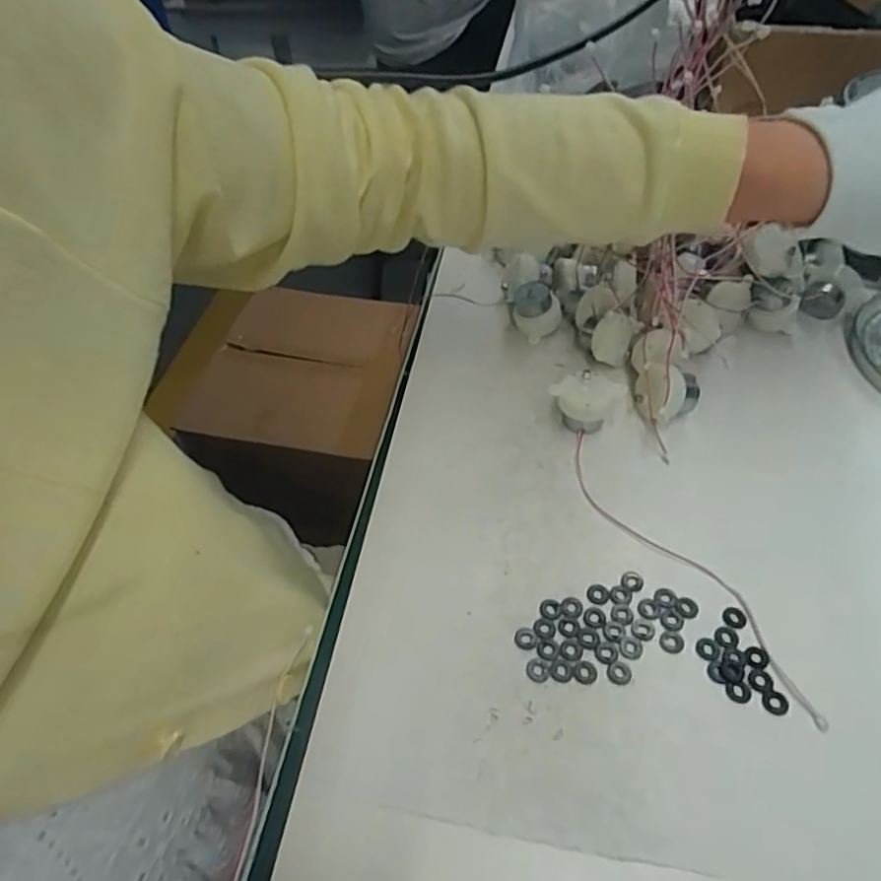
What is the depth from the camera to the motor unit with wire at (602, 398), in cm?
33.6
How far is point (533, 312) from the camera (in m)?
0.438
